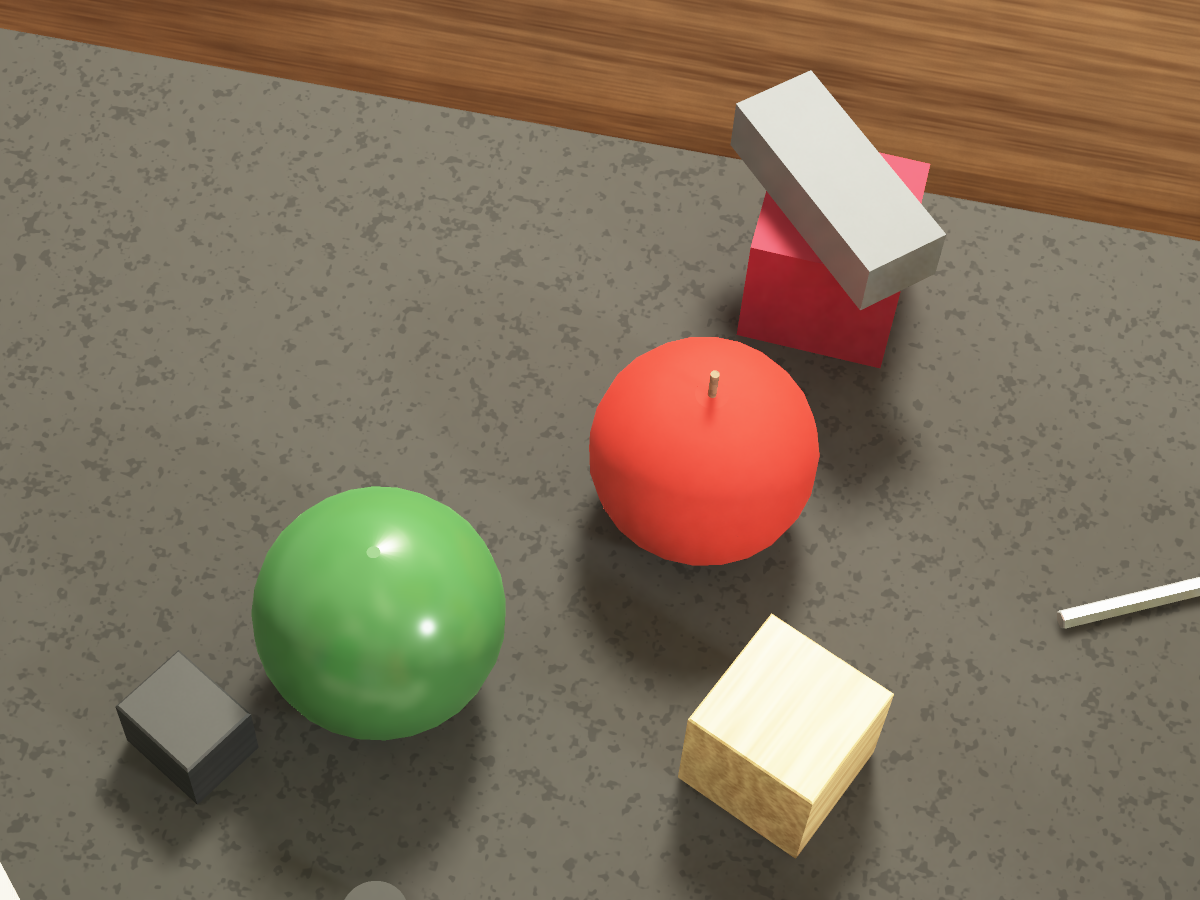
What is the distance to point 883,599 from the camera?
65.3 centimetres

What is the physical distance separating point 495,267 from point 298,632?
0.573 feet

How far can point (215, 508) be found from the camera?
660mm

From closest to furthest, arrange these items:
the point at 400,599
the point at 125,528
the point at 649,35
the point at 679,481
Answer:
the point at 400,599 → the point at 679,481 → the point at 125,528 → the point at 649,35

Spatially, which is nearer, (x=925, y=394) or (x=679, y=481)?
(x=679, y=481)

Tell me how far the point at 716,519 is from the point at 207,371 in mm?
173

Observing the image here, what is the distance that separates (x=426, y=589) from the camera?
1.891 feet

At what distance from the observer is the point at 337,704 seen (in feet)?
1.908

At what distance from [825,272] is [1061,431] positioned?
0.300 ft

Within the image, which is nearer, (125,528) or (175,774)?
(175,774)

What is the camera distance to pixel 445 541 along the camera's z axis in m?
0.586

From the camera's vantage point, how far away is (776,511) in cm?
62.1

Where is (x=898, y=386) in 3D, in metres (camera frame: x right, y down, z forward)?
(0.092, -0.020, 0.692)

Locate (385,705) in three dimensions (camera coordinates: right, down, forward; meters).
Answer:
(-0.056, 0.066, 0.580)

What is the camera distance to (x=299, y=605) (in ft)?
1.893

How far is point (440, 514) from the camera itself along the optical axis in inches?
23.39

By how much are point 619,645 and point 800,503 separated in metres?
0.067
